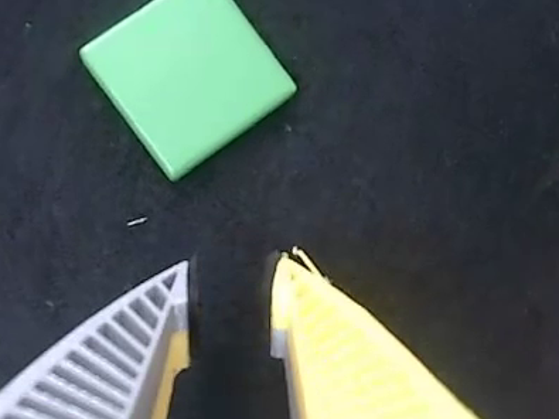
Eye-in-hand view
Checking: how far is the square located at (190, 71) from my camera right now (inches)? Roughly 6in from the viewpoint.
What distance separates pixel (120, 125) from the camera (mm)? Around 144mm.
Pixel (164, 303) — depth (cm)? 12cm, roughly.
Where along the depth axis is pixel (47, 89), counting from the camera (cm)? It's about 14cm away.
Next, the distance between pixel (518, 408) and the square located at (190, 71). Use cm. Roughly 11cm.
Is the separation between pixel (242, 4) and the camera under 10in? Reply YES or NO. YES
